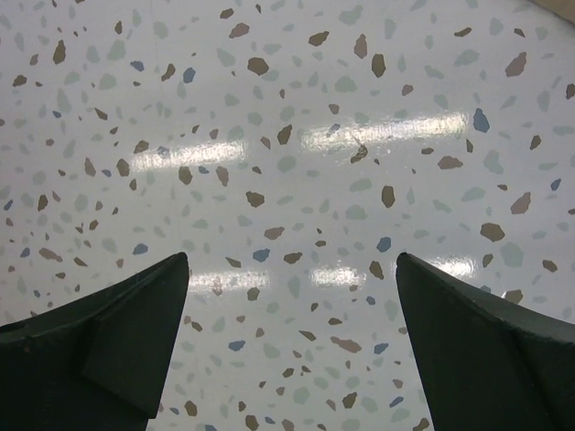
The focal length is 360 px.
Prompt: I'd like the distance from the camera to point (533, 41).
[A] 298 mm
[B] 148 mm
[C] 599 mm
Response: [A] 298 mm

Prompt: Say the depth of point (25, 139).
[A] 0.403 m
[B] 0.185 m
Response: [A] 0.403 m

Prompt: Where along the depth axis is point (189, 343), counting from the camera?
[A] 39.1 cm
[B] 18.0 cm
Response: [A] 39.1 cm

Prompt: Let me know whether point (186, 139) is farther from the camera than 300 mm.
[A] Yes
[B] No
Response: [A] Yes

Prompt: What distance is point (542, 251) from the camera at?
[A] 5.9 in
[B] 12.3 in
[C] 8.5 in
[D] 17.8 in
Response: [B] 12.3 in

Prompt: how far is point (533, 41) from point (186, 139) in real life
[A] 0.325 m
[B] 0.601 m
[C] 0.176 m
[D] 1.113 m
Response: [A] 0.325 m

